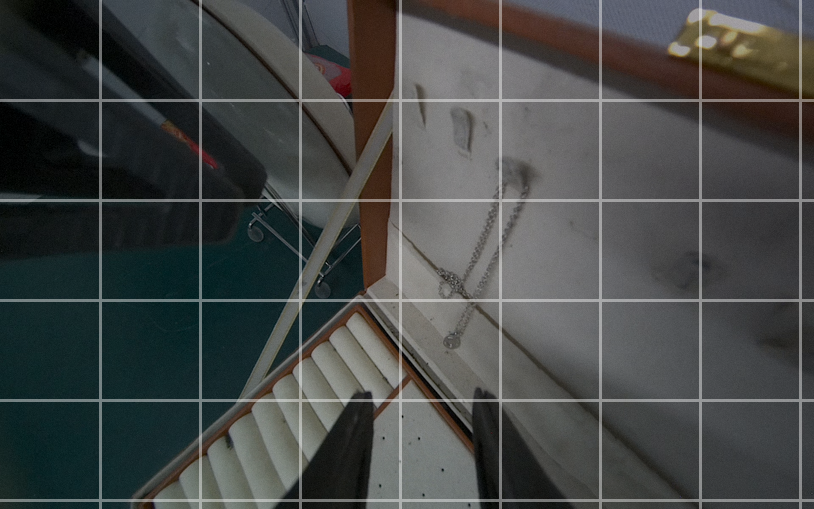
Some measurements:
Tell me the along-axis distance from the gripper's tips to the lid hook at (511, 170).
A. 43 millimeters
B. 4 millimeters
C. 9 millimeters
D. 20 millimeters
A
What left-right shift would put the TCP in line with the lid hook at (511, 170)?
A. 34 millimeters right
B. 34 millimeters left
A
